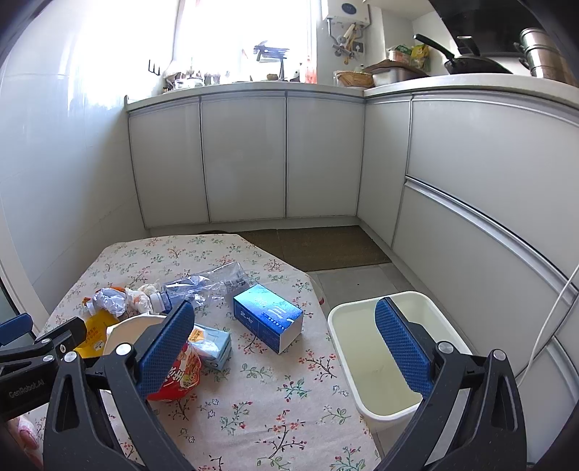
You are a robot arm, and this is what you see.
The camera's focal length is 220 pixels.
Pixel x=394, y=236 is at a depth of 84.2 cm.
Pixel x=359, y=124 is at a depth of 96.8 cm.
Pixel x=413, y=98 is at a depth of 57.3 cm.
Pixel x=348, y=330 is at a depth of 37.9 cm.
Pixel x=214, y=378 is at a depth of 24.8 cm.
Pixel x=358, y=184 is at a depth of 112.2 cm.
